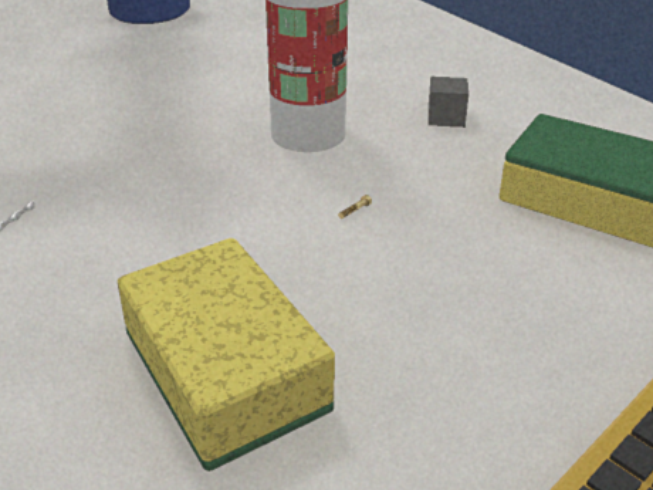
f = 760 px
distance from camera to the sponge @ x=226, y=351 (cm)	35.6
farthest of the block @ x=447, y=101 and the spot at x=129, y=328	block @ x=447, y=101
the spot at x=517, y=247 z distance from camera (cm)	48.6
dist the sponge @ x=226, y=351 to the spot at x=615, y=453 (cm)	17.7
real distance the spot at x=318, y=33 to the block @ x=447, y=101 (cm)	13.2
